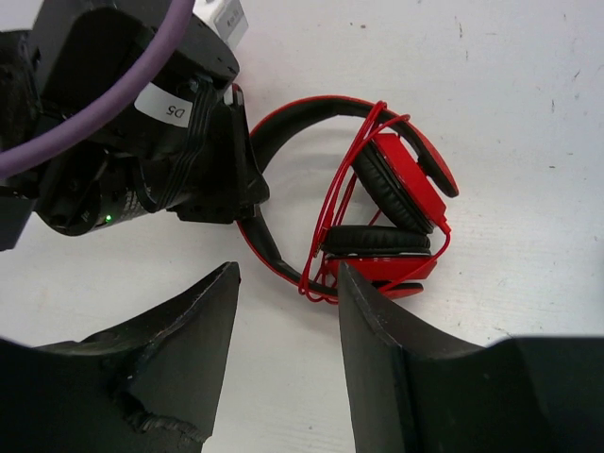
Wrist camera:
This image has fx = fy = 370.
> you're the gripper. is the headphones less than 10 inches from your fingertips? True or false?
True.
> Still short of the earcup at (344, 240) after the jaws advance 2.1 inches straight ahead? True or false?
True.
> Operator question: is the earcup at (344, 240) on the right of the gripper? True or false?
True.
